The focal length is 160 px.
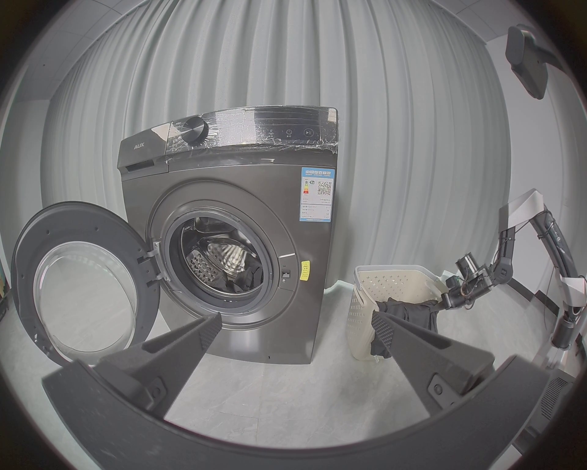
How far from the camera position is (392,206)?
88.1cm

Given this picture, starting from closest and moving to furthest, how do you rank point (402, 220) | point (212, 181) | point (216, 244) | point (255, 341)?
point (212, 181) < point (255, 341) < point (216, 244) < point (402, 220)

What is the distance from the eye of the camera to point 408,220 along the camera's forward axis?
92.9cm

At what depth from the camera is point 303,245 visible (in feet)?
1.16

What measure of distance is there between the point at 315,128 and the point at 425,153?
978 millimetres

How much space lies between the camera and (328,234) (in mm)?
344

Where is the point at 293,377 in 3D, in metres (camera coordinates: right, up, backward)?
(0.000, -0.563, -0.488)

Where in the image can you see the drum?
(227,270)

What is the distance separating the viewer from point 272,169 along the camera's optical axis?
299 mm

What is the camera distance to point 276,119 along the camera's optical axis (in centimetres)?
26.6

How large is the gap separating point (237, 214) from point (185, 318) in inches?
17.36

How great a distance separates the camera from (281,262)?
1.239ft

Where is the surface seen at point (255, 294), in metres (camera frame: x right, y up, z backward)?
(-0.119, -0.189, -0.470)

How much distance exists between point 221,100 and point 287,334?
112.5 centimetres

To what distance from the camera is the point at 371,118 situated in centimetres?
71.3

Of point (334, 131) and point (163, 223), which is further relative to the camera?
point (163, 223)

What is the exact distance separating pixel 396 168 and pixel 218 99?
1.09 m

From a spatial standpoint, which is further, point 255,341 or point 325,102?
point 325,102
